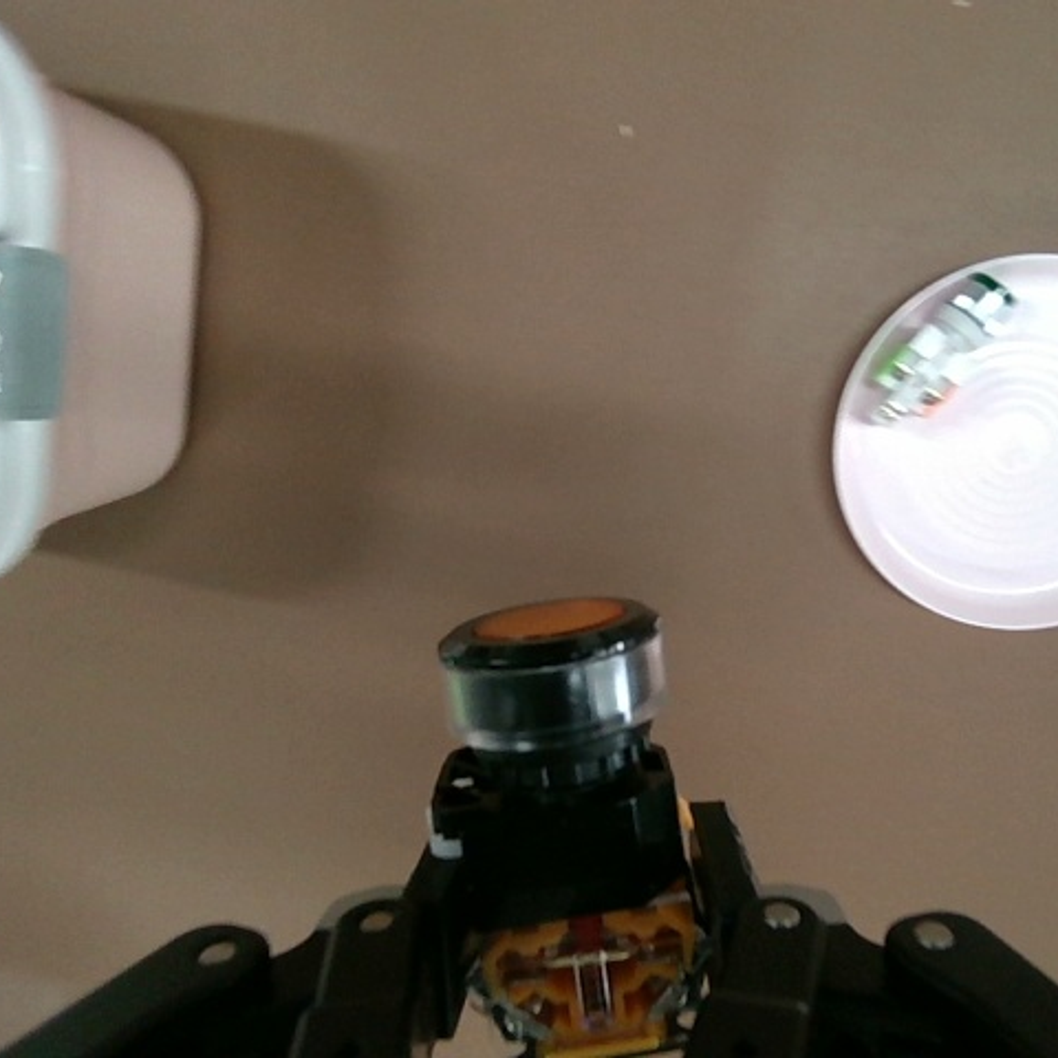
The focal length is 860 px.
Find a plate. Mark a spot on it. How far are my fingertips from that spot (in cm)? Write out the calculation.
Where the fingertips would meet: at (590, 843), depth ~ 16.4 cm
Plate: at (1030, 505), depth ~ 43.6 cm
Ahead = object depth - fingertip depth = 43.6 - 16.4 = 27.2 cm
Right of the fingertips ~ 20.8 cm
Down from the fingertips ~ -7.3 cm
Straight-line distance = sqrt(ahead**2 + right**2 + down**2) = sqrt(27.2**2 + 20.8**2 + (-7.3)**2) = 35.0 cm
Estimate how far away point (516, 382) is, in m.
0.456
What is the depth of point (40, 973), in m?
0.569
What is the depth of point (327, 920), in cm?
11.9
